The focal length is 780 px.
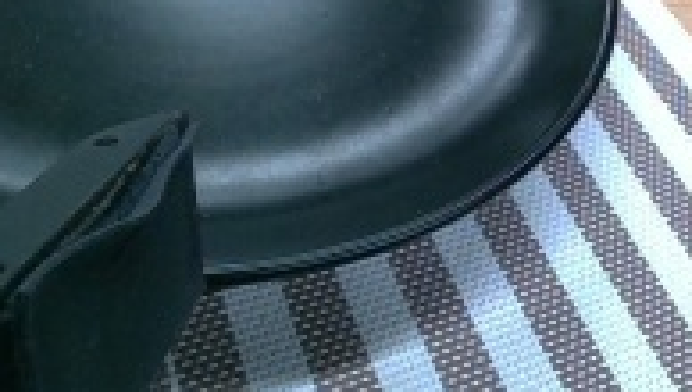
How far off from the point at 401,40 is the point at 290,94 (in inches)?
1.32

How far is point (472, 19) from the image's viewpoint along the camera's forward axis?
0.660ft

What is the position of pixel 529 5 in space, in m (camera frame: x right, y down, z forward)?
(0.049, -0.051, 0.199)

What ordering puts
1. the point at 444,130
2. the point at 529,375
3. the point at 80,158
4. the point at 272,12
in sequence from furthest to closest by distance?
the point at 272,12 > the point at 444,130 > the point at 529,375 > the point at 80,158

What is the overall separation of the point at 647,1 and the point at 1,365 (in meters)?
0.21

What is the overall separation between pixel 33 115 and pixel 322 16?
71 mm

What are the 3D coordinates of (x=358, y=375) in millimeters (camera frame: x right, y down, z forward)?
(3, 34, 153)

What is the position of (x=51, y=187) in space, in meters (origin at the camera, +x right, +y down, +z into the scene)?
(-0.028, -0.001, 0.080)

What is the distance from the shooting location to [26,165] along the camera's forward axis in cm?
16.5

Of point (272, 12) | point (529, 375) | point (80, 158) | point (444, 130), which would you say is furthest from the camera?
point (272, 12)

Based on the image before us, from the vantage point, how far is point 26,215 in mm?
75

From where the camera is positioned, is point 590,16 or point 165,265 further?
point 590,16

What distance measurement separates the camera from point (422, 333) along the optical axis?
159 millimetres

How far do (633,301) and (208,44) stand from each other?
11.5cm

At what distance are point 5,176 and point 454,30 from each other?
0.11 metres

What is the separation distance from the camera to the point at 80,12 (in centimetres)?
19.1

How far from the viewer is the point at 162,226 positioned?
8.4 cm

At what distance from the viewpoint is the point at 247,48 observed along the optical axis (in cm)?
19.1

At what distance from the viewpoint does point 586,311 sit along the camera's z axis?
0.539 ft

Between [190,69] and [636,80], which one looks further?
[636,80]

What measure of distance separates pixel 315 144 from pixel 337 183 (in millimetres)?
14

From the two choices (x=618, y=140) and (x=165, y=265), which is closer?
(x=165, y=265)

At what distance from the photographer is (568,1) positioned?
19.1 cm
